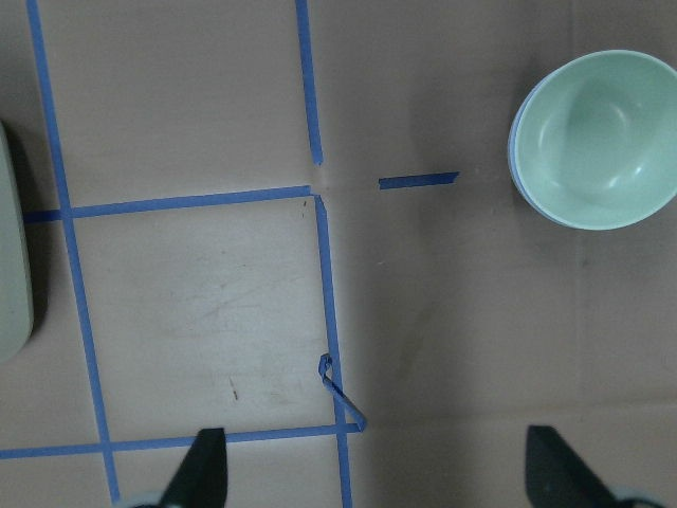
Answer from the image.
<question>whats closer to the camera the spot at (180, 476) or the spot at (325, 106)
[A] the spot at (325, 106)
[B] the spot at (180, 476)</question>
<answer>B</answer>
<question>How far does the spot at (524, 229) sit from the green bowl located at (598, 138)?
[A] 6 cm
[B] 10 cm</question>
<answer>B</answer>
<question>What is the Euclidean distance between the spot at (180, 476) and the spot at (325, 106)?
[A] 81 cm
[B] 38 cm
[C] 171 cm
[D] 365 cm</question>
<answer>B</answer>
